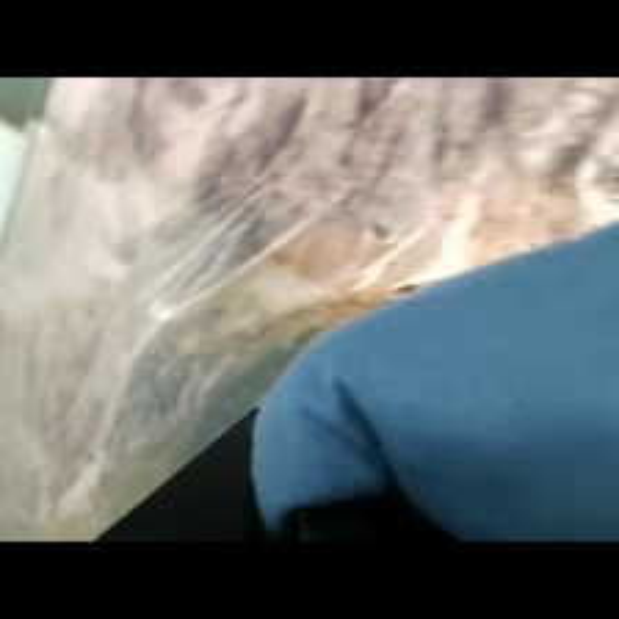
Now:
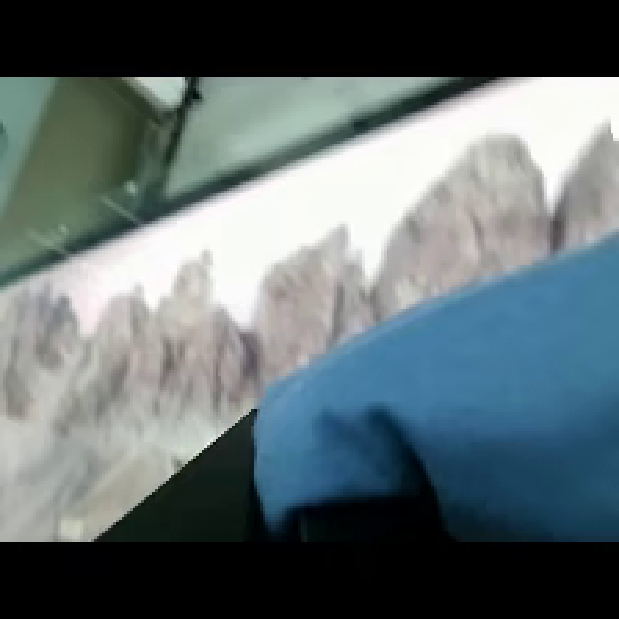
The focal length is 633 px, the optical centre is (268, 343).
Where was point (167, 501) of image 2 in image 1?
on the gripper
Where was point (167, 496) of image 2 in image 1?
on the gripper
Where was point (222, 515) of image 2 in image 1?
on the gripper
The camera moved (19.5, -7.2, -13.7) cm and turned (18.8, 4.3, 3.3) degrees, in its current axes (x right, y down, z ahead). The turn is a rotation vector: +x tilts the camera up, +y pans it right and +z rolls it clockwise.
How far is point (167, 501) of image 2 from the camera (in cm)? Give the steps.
In image 1: it moves with the camera, so can't triangulate
Depth ~ 13.5 cm
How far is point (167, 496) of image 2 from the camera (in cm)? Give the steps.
In image 1: it moves with the camera, so can't triangulate
Depth ~ 13.8 cm
